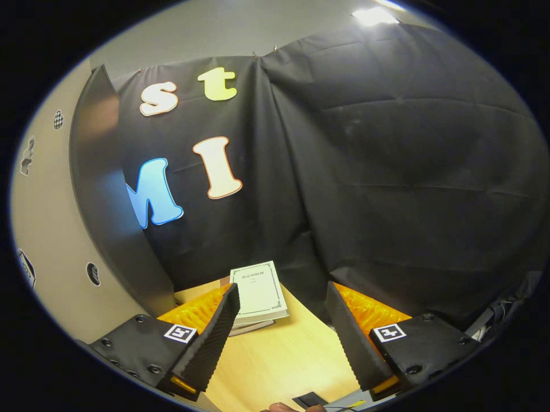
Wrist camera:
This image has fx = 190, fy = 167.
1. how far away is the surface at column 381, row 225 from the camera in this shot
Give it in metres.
Looks like 0.603 m.
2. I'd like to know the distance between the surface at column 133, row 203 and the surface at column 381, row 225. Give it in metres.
They're about 0.960 m apart.
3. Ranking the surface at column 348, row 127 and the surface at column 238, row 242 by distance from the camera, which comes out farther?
I think the surface at column 238, row 242.
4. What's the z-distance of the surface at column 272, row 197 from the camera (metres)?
It's about 0.829 m away.
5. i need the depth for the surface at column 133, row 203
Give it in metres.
Estimated at 0.555 m.
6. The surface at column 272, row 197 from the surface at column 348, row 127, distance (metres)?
Close to 0.471 m.
